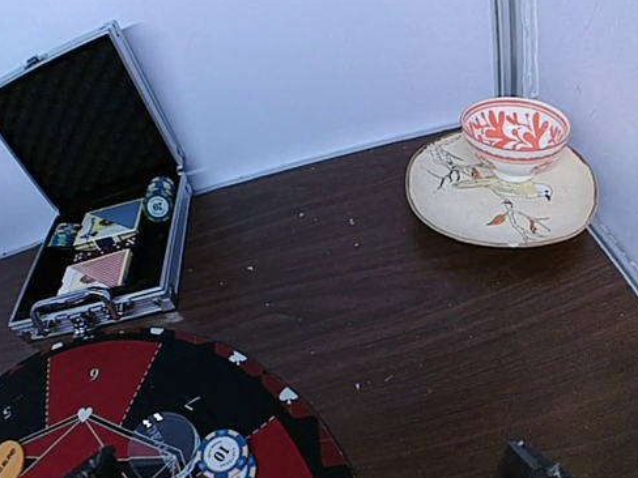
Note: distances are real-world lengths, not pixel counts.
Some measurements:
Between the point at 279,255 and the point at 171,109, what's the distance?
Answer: 23.7 cm
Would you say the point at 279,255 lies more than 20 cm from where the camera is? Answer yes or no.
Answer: yes
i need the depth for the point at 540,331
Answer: 31.2 cm
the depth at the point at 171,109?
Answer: 51.1 cm
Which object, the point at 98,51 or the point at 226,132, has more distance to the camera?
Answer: the point at 226,132
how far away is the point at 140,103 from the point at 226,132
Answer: 11.9 cm
